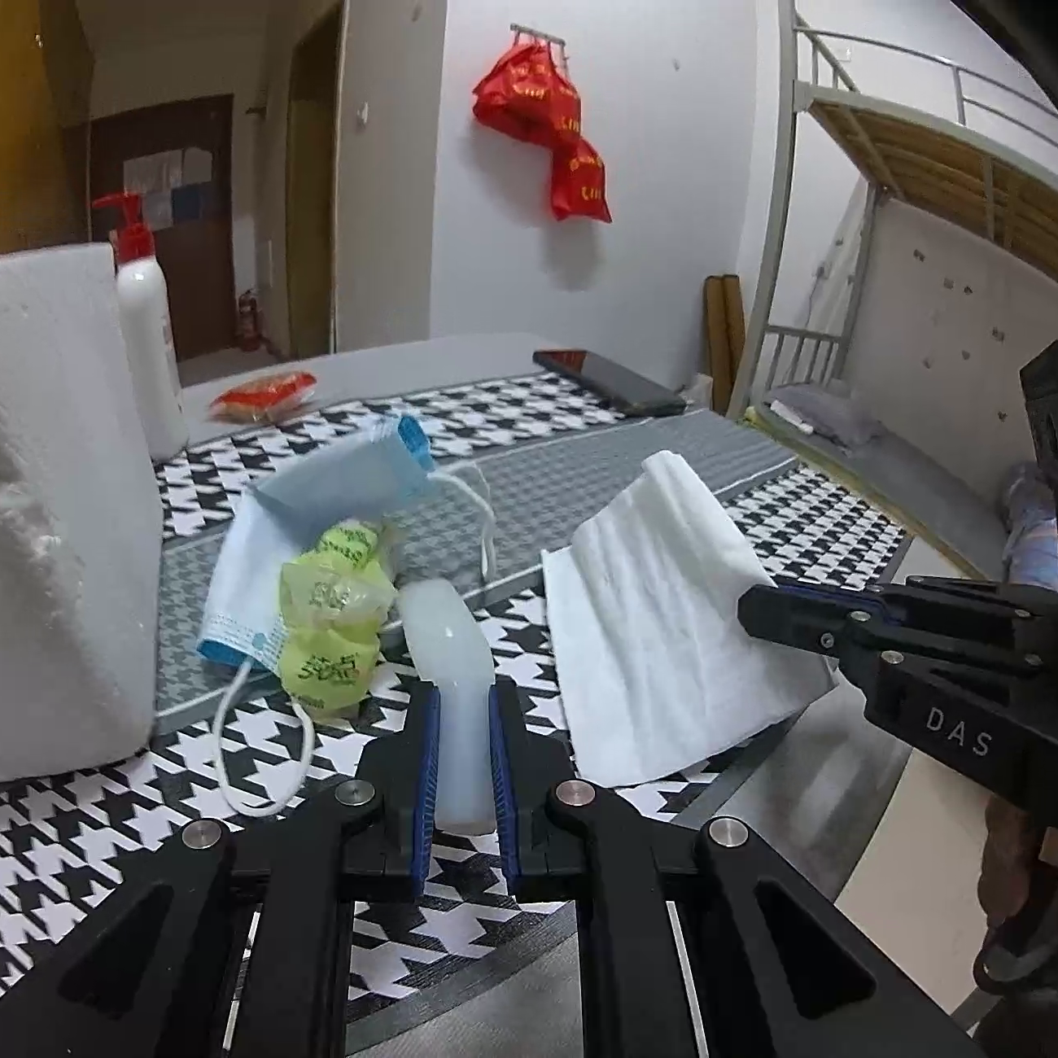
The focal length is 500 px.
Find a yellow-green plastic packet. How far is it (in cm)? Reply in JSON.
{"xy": [333, 619], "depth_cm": 15.5}
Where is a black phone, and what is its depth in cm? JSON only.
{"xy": [609, 379], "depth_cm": 43.9}
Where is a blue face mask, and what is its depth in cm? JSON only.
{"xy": [329, 505], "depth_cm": 21.2}
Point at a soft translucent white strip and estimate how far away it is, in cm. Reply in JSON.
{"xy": [451, 652], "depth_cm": 13.0}
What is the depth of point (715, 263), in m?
1.708
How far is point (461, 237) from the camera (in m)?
1.172
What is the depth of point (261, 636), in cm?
17.4
